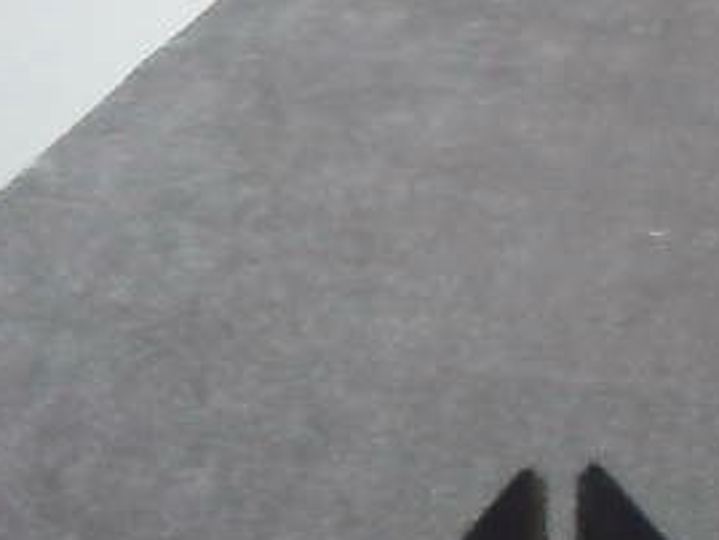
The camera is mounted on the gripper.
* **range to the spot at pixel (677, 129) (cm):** 41.4
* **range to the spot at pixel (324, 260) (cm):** 37.5
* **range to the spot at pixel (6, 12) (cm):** 87.1
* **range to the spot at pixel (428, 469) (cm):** 29.5
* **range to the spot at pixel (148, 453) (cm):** 31.4
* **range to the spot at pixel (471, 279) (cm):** 35.7
